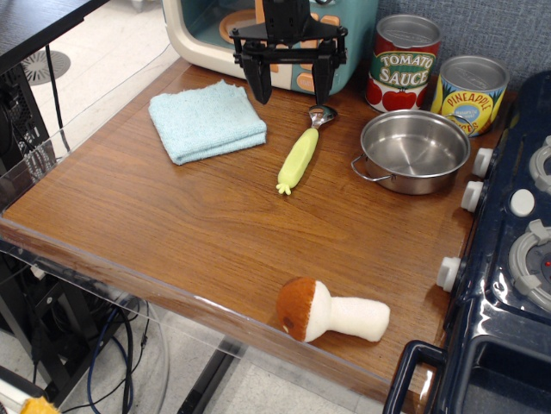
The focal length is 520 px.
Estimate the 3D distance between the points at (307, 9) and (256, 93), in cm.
8.6
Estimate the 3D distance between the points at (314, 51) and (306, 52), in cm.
0.7
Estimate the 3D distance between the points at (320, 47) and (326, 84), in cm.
3.3
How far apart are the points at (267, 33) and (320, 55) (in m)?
0.049
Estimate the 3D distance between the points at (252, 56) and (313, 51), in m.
0.054
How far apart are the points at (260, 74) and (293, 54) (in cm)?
3.6
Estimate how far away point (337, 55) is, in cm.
44.8
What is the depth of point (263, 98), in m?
0.491
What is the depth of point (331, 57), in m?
0.444
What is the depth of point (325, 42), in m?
0.450
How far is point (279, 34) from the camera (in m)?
0.440
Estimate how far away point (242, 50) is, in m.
0.472
